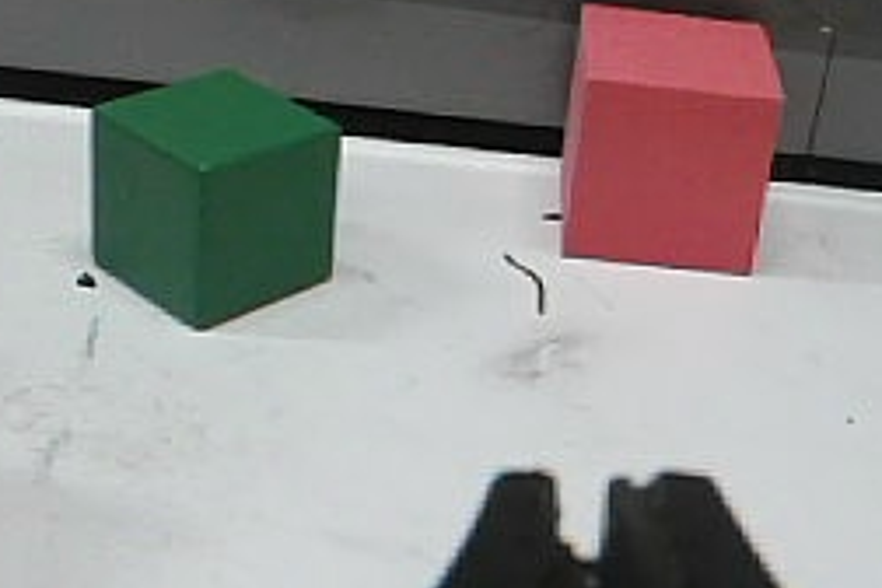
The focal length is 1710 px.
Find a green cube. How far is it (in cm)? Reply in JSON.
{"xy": [211, 169], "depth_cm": 44.1}
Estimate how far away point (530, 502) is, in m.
0.117
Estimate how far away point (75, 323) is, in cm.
45.6
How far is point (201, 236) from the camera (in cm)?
44.8
